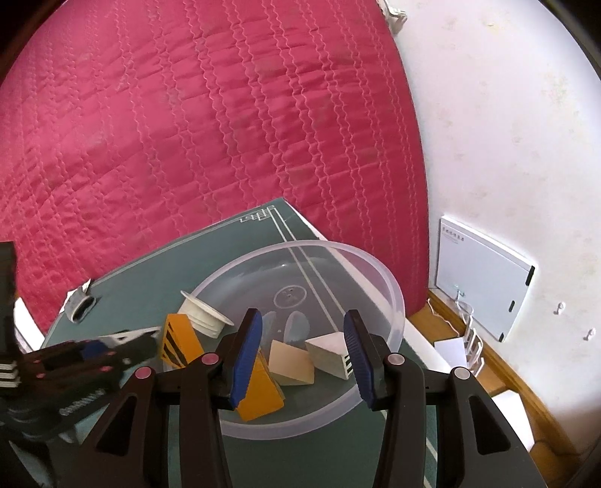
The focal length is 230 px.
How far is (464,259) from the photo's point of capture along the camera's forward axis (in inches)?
25.78

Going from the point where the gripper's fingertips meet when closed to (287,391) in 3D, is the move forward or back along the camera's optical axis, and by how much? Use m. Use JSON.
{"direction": "forward", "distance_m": 0.030}

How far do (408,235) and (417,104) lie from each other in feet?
1.517

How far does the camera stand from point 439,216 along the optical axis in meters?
0.726

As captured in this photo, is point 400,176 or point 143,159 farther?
point 400,176

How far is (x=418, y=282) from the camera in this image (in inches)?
34.87

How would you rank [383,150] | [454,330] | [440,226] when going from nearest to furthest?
[383,150], [440,226], [454,330]

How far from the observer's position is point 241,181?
1.793 feet

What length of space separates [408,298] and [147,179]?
102.5cm

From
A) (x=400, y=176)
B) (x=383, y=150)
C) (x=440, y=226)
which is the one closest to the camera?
(x=383, y=150)

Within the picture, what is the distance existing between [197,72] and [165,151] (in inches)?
8.53

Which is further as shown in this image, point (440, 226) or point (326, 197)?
point (440, 226)

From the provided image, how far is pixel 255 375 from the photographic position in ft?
0.409

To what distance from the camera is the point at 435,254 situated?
2.695 feet

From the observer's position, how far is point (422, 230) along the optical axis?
780mm

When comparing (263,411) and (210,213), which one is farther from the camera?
(210,213)

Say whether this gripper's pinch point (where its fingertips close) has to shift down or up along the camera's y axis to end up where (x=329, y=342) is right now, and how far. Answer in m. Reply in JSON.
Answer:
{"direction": "down", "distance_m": 0.026}

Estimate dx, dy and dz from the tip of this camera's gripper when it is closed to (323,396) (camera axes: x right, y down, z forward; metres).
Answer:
(0.015, 0.069, 0.019)

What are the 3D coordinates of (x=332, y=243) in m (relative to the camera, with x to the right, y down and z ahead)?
(0.036, -0.012, 0.267)

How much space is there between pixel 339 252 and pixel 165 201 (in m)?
0.480

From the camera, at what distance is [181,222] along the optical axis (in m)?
0.539

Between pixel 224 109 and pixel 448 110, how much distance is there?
24.33 inches

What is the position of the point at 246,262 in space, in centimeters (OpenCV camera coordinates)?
(-6.8, 1.1, 28.4)

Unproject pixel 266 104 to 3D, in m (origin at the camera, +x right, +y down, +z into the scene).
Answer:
(-0.086, -0.368, 0.478)

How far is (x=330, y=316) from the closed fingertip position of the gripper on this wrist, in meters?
0.096

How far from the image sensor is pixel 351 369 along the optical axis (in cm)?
15.3

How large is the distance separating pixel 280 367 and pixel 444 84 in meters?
0.760
